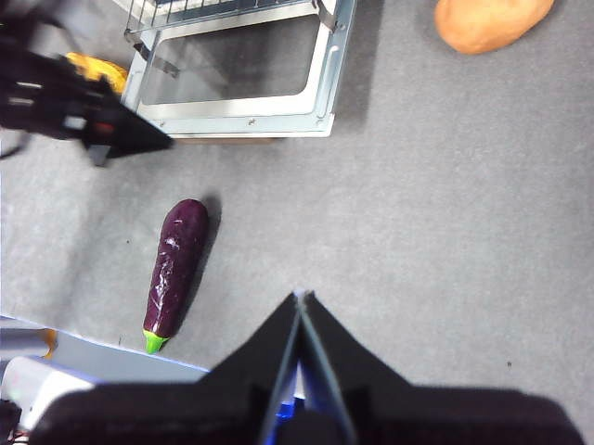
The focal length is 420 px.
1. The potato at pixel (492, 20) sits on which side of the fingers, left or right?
right
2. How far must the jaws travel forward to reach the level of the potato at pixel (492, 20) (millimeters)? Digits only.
244
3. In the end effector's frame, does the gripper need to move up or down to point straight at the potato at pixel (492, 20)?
up
